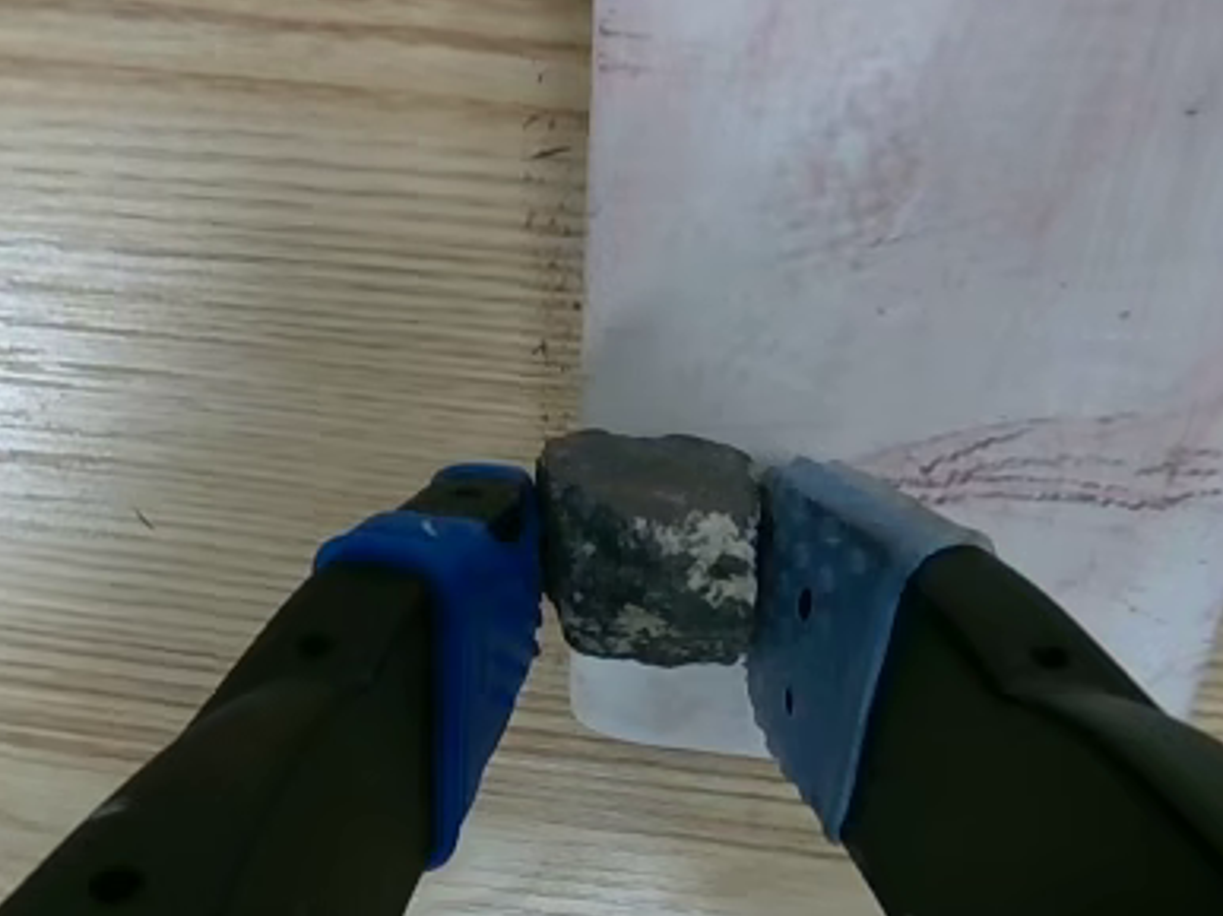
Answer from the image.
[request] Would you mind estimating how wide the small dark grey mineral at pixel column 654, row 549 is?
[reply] About 2 centimetres.
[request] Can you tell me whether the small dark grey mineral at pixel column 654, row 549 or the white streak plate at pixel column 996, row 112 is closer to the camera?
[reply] The white streak plate.
